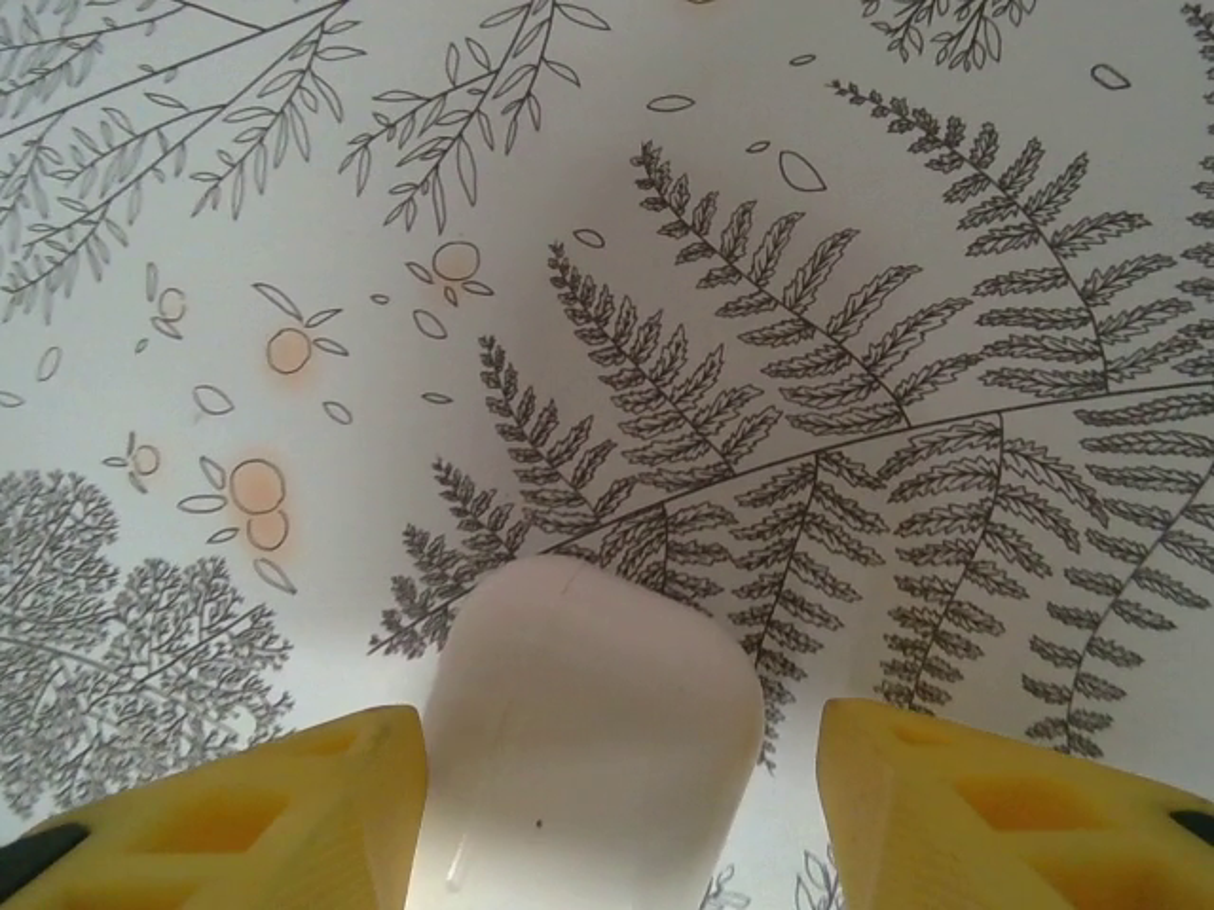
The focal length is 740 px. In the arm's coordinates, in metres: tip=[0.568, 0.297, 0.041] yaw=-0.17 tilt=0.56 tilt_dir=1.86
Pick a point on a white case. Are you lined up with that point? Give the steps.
White case: pixel (590, 662)
Going straight down, the gripper lands at: (626, 731)
Offset right in the picture ≈ -0.004 m
Offset up in the picture ≈ 0.008 m
Picture right, in the arm's axes = (cos(yaw), sin(yaw)) = (cos(-0.17), sin(-0.17)) = (0.986, -0.169)
Picture up, in the arm's axes = (-sin(yaw), cos(yaw)) = (0.169, 0.986)
Move = offset right × picture right + offset up × picture up = -0.004 × (0.986, -0.169) + 0.008 × (0.169, 0.986) = (-0.003, 0.009) m
New position = tip + move = (0.568, 0.297) + (-0.003, 0.009) = (0.565, 0.306) m
Length of the move = √((-0.003)² + 0.009²) = 0.009 m
Lined up (within 0.02 m)? 0.009 < 0.02, so yes
